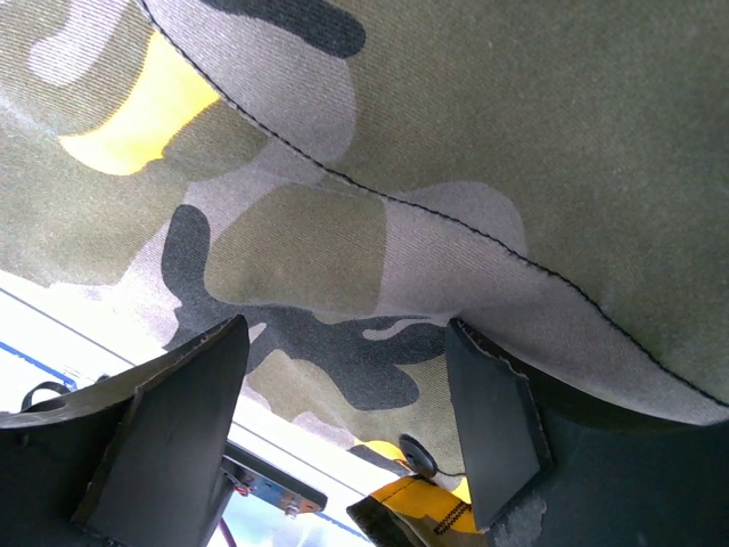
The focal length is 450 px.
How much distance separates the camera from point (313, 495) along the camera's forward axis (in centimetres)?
36.0

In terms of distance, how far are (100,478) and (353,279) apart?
73mm

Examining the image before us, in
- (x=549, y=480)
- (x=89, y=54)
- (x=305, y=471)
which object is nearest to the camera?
(x=549, y=480)

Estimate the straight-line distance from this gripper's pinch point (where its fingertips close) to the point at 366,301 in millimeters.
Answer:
26

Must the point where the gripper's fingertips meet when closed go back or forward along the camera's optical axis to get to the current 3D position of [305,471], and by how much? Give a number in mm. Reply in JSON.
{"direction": "forward", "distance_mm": 185}

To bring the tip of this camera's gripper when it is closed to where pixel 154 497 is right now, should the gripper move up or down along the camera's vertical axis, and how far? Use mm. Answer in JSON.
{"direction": "down", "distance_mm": 25}

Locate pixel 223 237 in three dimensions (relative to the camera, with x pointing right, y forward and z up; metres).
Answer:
(-0.041, 0.130, 0.012)

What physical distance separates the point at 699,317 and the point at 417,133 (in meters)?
0.07

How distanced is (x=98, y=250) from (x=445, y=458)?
146 mm

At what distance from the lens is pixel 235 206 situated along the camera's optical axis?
0.401 ft

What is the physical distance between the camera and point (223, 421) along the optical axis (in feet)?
0.41

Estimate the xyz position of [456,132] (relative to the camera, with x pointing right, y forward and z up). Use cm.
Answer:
(1.7, 8.4, 2.8)

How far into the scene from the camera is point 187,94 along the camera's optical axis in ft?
0.31

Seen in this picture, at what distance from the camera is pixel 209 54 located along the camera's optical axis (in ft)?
0.28

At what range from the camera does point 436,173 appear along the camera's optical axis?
3.63 inches

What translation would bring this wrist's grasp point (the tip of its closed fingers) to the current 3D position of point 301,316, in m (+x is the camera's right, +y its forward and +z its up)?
(-0.015, -0.002, 0.005)

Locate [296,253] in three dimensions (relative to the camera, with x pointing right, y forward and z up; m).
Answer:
(-0.019, 0.123, 0.007)

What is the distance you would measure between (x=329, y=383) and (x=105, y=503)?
10.5 cm

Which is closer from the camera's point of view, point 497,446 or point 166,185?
point 497,446

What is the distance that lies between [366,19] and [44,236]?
136mm

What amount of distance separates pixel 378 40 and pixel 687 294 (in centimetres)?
7.9

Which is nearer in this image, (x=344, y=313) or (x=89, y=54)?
(x=89, y=54)

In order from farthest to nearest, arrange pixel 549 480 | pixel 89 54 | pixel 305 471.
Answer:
1. pixel 305 471
2. pixel 89 54
3. pixel 549 480

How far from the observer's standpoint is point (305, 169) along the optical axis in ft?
0.33

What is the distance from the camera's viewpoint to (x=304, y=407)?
196 mm

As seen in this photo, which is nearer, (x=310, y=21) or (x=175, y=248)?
(x=310, y=21)

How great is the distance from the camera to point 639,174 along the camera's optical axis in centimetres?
8.1
